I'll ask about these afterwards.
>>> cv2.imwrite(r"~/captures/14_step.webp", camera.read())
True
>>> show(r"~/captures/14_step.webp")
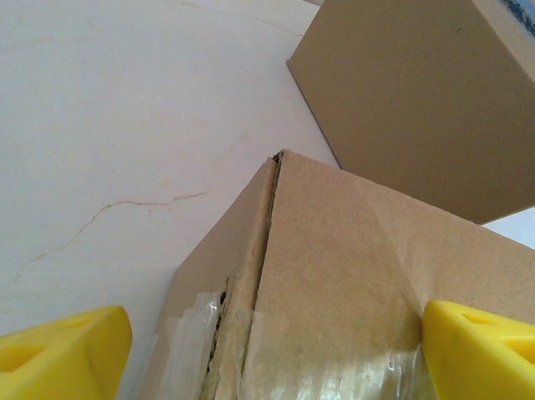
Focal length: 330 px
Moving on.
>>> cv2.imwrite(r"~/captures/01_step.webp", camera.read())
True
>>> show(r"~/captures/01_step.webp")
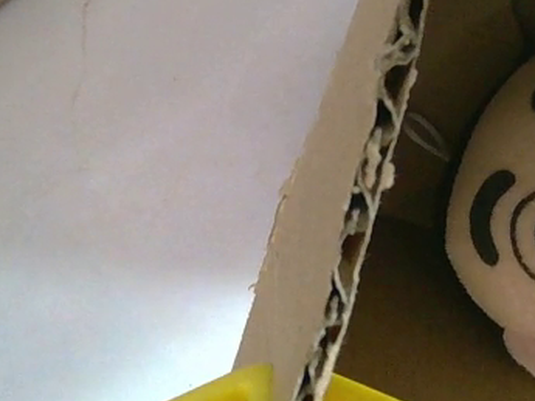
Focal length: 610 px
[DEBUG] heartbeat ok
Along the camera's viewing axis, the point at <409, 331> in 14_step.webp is nine centimetres out.
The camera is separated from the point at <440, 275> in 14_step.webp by ten centimetres.
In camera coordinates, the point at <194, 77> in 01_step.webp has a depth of thirty-one centimetres.
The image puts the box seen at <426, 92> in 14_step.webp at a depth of twenty-three centimetres.
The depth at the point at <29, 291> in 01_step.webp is thirty-four centimetres.
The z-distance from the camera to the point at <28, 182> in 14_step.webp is nineteen centimetres.
